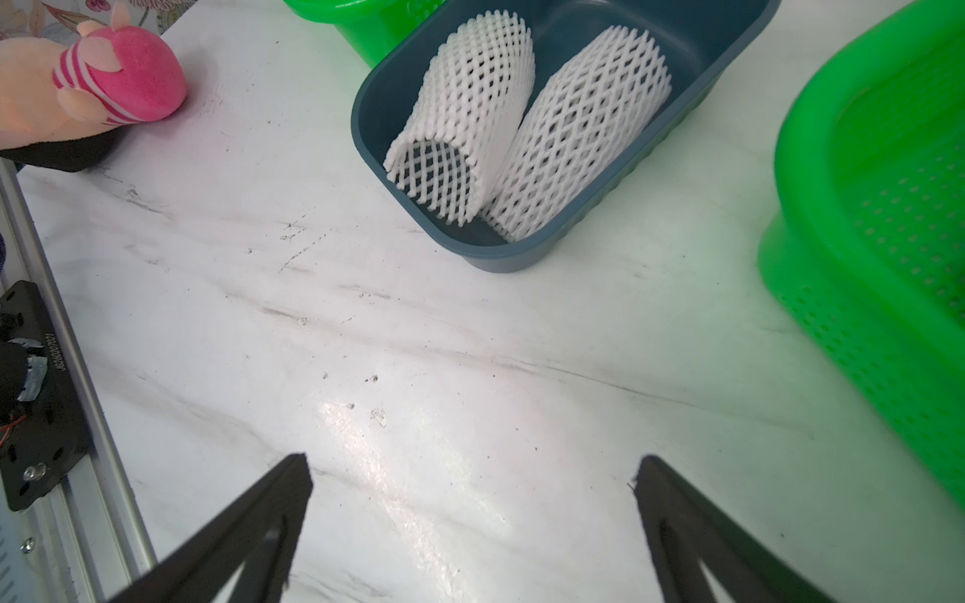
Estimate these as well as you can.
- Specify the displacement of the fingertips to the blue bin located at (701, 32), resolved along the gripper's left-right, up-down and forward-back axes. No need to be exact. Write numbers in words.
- Right six inches / up five inches / forward nine inches.
